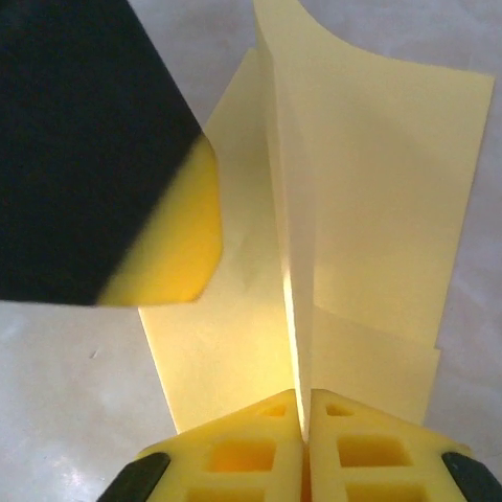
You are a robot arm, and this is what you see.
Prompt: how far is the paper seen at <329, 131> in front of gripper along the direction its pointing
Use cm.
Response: 7.9 centimetres

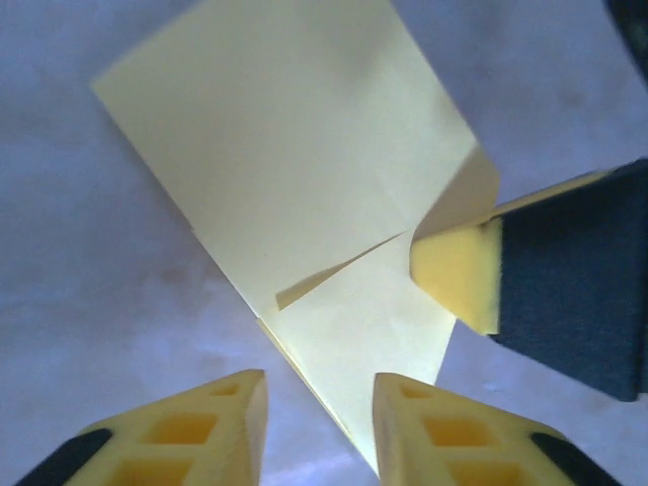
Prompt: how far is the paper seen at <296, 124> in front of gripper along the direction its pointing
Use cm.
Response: 7.0 centimetres

